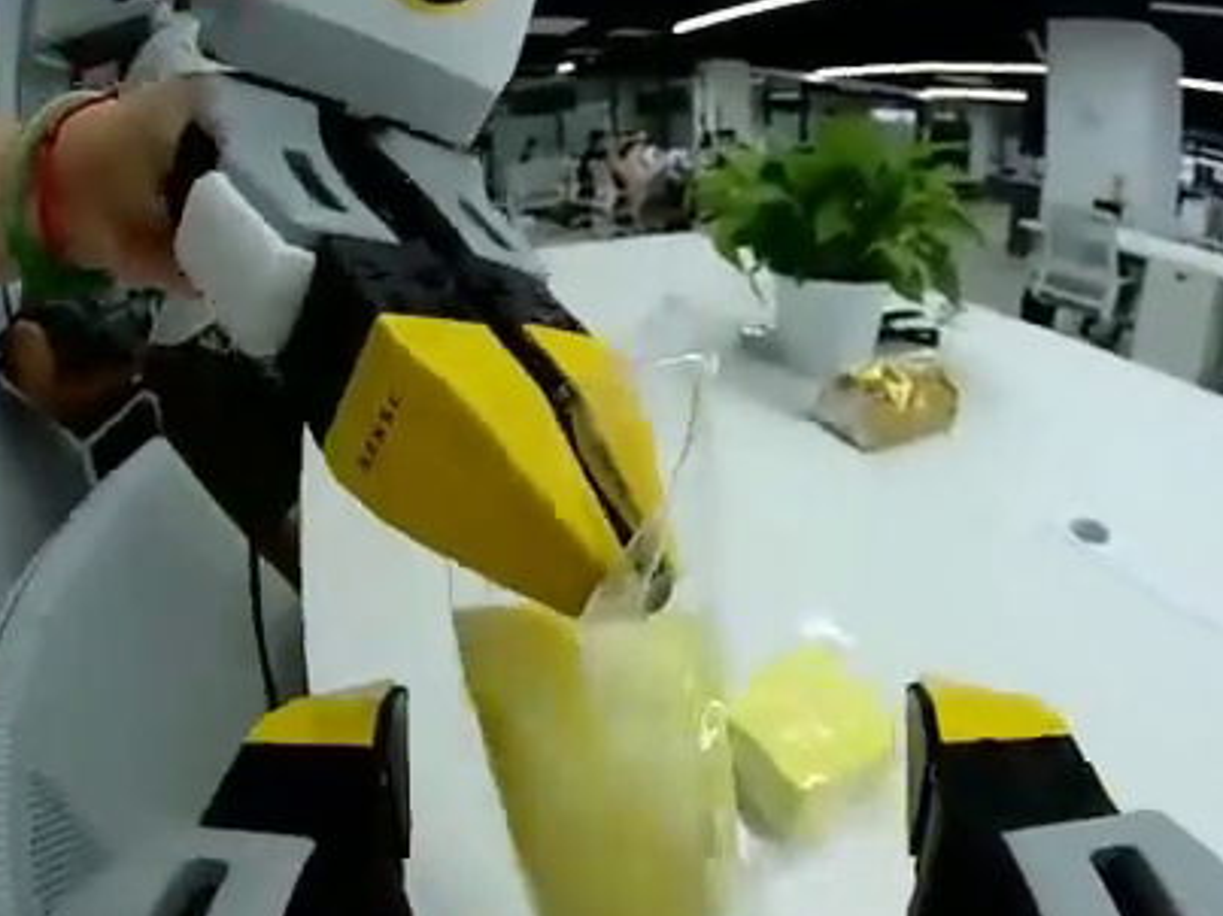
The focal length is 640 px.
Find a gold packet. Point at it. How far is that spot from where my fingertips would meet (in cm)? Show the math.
Where the fingertips would meet: at (710, 673), depth ~ 12.8 cm
Gold packet: at (890, 404), depth ~ 61.8 cm
Forward = object depth - fingertip depth = 61.8 - 12.8 = 49.0 cm
Right of the fingertips ~ 22.4 cm
Down from the fingertips ~ -6.3 cm
Distance = sqrt(forward**2 + right**2 + down**2) = sqrt(49.0**2 + 22.4**2 + (-6.3)**2) = 54.2 cm
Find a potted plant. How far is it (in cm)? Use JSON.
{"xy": [851, 216], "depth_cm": 70.8}
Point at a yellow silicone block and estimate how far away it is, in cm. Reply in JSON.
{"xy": [811, 726], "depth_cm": 27.8}
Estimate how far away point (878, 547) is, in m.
0.48
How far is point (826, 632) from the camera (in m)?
0.40
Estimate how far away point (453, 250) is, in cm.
11.6
